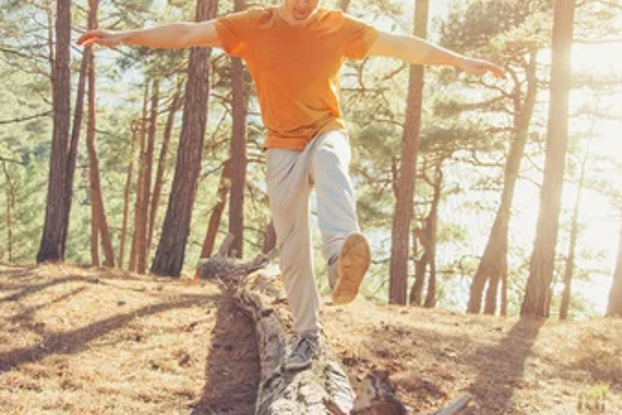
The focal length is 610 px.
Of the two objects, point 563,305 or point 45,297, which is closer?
point 45,297

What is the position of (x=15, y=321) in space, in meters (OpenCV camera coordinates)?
(-2.81, 1.08, 5.79)

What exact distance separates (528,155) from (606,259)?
1361 centimetres

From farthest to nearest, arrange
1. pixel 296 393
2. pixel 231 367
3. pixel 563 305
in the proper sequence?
1. pixel 563 305
2. pixel 231 367
3. pixel 296 393

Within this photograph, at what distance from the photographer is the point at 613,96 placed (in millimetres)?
18211

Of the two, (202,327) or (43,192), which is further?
(43,192)

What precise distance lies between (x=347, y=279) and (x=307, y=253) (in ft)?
2.39

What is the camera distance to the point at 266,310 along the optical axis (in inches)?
228

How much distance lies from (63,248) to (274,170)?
7.88m

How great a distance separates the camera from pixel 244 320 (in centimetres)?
674

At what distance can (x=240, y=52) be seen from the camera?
3963 millimetres

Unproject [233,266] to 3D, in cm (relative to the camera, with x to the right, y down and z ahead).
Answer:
(-116, 87, 915)

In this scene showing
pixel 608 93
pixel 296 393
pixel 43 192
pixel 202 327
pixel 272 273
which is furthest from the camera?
pixel 43 192

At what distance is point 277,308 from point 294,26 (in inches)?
116

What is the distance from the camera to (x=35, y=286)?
23.6 ft

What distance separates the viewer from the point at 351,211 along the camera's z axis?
11.5ft

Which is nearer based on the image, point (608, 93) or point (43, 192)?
point (608, 93)

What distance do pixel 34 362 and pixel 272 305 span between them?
84.7 inches

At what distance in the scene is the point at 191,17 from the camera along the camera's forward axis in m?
15.3

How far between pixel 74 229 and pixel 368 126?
34.4m

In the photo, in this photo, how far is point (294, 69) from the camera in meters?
3.76

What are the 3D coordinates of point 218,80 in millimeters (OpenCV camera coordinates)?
(-2479, -3415, 16162)

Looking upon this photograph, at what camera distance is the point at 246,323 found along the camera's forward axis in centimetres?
658
